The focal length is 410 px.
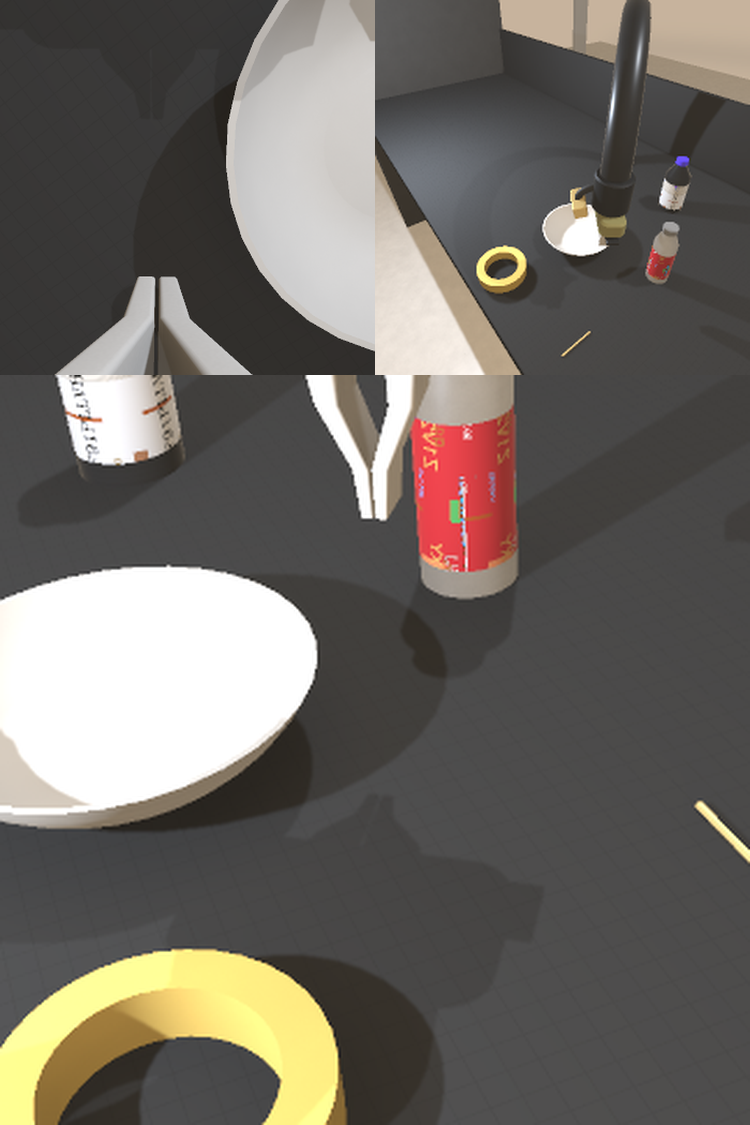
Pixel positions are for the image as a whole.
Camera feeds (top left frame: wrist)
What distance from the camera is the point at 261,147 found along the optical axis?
0.184 meters

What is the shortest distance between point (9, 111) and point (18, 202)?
4.6cm

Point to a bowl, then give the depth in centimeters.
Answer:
(371, 150), 20.4 centimeters

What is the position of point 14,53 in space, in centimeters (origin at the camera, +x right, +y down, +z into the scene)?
(-8.2, -6.4, 19.0)

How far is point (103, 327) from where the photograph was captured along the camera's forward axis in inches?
8.53

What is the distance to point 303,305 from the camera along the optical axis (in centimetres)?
17.8

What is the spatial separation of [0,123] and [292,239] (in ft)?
0.496

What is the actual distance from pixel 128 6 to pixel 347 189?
134 mm

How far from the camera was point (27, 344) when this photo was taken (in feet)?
0.709

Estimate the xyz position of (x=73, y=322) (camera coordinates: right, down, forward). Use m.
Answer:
(-0.062, 0.074, 0.215)

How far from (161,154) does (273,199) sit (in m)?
0.057

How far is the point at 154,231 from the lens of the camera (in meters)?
0.209

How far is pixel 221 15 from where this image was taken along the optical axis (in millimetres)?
194

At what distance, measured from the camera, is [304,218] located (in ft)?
0.662

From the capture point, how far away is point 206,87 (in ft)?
0.652
